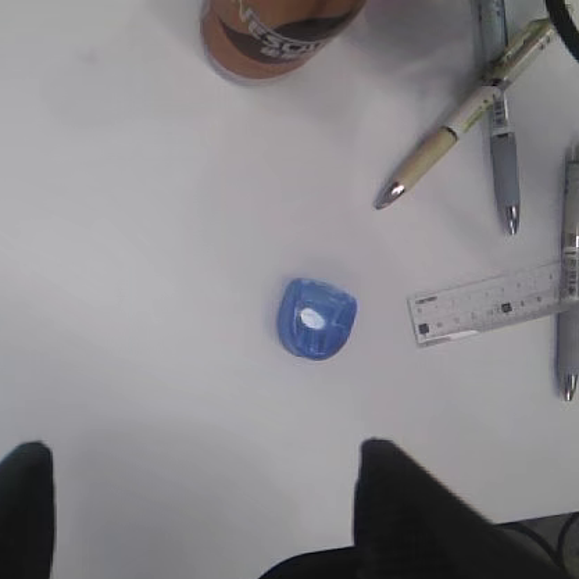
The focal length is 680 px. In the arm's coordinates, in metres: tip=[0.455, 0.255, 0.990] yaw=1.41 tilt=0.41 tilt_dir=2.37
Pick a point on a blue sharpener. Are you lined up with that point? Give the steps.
Blue sharpener: pixel (315, 320)
Going straight down, the gripper lands at: (88, 356)
Gap right in the picture: about 0.113 m
Gap up in the picture: about 0.019 m
Picture right, in the arm's axes = (cos(yaw), sin(yaw)) = (cos(1.41), sin(1.41)) = (0.160, 0.987)
Picture up, in the arm's axes = (-sin(yaw), cos(yaw)) = (-0.987, 0.160)
Move = gap right * picture right + gap up * picture up = 0.113 * (0.160, 0.987) + 0.019 * (-0.987, 0.160) = (-0.001, 0.115) m
New position = tip + move = (0.455, 0.255) + (-0.001, 0.115) = (0.454, 0.370) m
Distance to move = sqrt((-0.001)^2 + 0.115^2) = 0.115 m
Lined up (within 0.02 m)? 0.115 >= 0.02, so no
